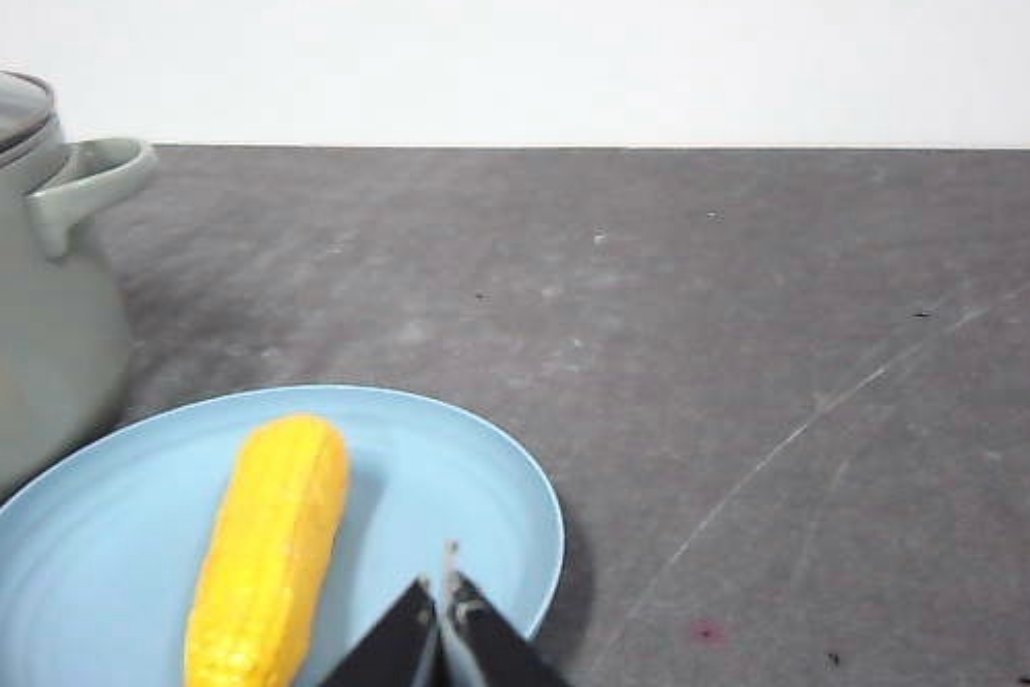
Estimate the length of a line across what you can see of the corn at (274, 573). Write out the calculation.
Actual size ≈ 3.5 cm
Edges: (208, 557), (320, 585)
Apparent size = √((320 − 208)² + (585 − 557)²) = 115 px
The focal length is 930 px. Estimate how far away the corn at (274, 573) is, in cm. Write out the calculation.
Distance from the camera = focal length × actual size ÷ apparent size = 930 × 3.5 ÷ 115 = 28.3 cm
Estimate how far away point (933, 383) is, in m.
0.406
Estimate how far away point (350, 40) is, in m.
0.746
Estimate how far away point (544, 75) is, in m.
0.722
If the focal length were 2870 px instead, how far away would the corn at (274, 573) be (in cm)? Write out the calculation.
Distance from the camera = focal length × actual size ÷ apparent size = 2870 × 3.5 ÷ 115 = 87.3 cm
